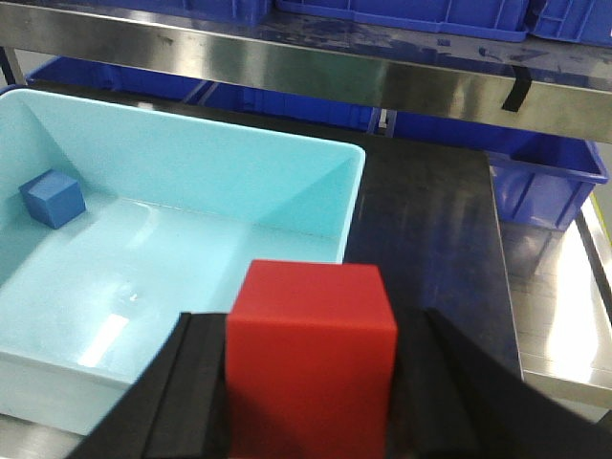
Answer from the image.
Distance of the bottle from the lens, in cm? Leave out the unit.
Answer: no bottle visible
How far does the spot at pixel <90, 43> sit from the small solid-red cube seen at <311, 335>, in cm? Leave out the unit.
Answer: 60.1
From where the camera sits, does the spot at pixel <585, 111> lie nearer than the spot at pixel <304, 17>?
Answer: yes
